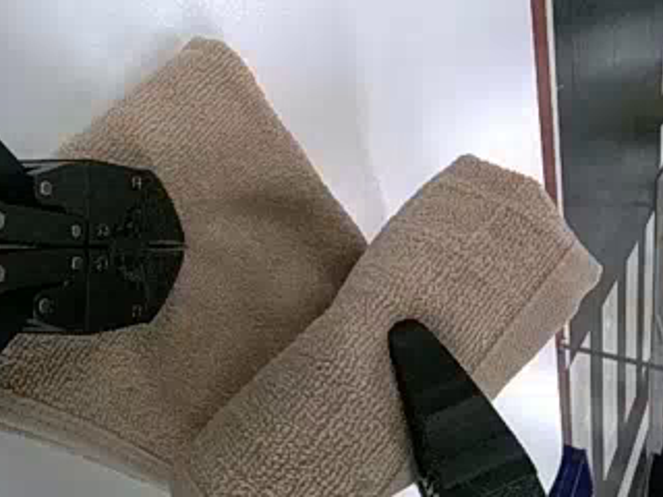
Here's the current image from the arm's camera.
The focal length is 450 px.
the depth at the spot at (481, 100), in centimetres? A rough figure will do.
The depth is 42 centimetres.
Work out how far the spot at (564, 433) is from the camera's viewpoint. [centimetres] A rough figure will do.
The camera is 370 centimetres from the spot at (564, 433).
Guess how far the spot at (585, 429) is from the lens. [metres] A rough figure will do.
Its depth is about 4.13 metres.
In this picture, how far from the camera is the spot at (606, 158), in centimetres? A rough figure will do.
It's roughly 390 centimetres from the lens.
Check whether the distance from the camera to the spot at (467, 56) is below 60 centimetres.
yes
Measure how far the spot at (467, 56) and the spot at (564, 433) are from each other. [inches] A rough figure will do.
Approximately 163 inches.
